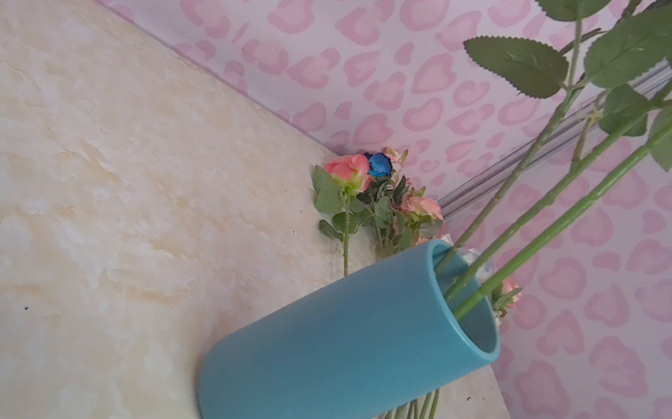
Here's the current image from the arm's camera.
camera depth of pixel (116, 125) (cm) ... 41.3
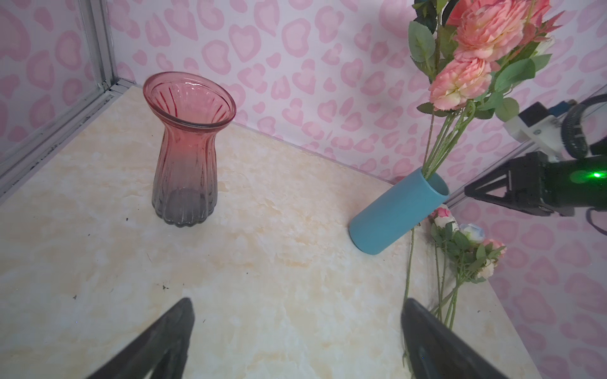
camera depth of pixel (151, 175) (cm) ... 40.7
